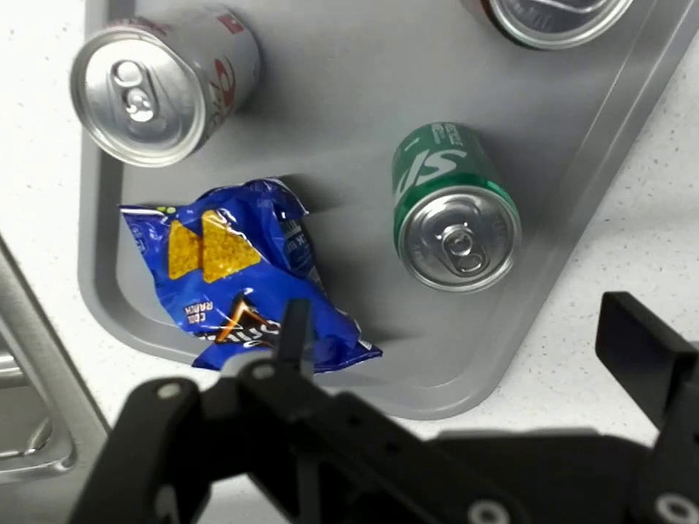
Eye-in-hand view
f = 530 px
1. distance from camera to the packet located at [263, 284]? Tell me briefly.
Around 0.316 metres.
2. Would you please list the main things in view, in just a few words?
Three drink cans, a blue chip bag, a grey tray, a speckled countertop, part of a metal sink and a black gripper.
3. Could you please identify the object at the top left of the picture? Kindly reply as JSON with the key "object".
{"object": "drink can"}
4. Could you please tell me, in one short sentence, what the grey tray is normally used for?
It is normally used for holding or carrying items.
